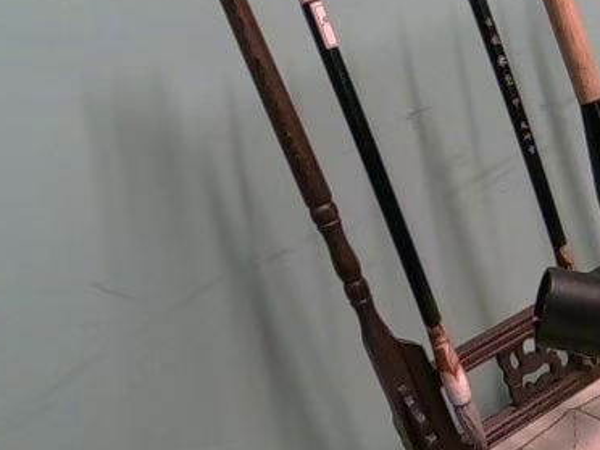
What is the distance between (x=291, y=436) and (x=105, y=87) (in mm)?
231

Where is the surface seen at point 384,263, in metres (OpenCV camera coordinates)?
(0.053, 0.024, 0.395)

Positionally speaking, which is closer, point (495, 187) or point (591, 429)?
point (591, 429)

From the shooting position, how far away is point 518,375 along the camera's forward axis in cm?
32.5

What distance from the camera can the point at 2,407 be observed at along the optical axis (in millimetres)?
346

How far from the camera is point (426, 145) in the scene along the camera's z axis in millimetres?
398

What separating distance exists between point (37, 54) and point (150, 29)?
5.8 cm

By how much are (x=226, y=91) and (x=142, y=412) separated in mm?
189

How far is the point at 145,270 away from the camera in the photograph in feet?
1.182

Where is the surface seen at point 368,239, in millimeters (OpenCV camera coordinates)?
(43, 9, 391)

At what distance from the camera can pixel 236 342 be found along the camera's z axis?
0.380 metres

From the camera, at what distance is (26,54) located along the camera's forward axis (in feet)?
1.100

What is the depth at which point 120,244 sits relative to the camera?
355 millimetres

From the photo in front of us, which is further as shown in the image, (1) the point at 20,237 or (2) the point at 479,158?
(2) the point at 479,158

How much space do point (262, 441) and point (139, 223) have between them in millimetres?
152

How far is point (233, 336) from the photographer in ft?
1.242

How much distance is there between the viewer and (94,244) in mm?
352

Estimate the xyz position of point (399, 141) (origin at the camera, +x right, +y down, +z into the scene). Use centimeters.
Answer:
(6.2, -5.2, 39.3)

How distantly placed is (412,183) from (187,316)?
0.521 ft

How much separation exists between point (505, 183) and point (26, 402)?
316 millimetres

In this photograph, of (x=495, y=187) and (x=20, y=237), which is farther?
(x=495, y=187)
